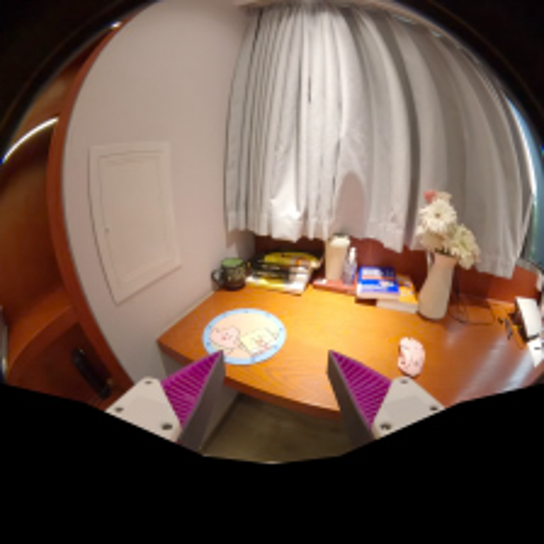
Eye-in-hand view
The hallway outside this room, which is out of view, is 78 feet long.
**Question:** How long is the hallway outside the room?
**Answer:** 78 feet.

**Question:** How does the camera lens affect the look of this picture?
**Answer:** It gives a wide, fisheye-like view with curved lines and black areas around the edges.

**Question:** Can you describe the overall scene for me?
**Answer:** A wooden desk stands in the corner of a room, below a pale curtain and next to a light wall with a white panel. On it are a round cartoon mat, a dark mug, some books, a vase of flowers and a small pink object. Two gripper fingers with purple ridged pads reach in from the bottom.

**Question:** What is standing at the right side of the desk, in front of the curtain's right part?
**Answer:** It is a pale vase holding white and pink flowers.

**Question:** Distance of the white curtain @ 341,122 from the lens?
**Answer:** 19.6 in

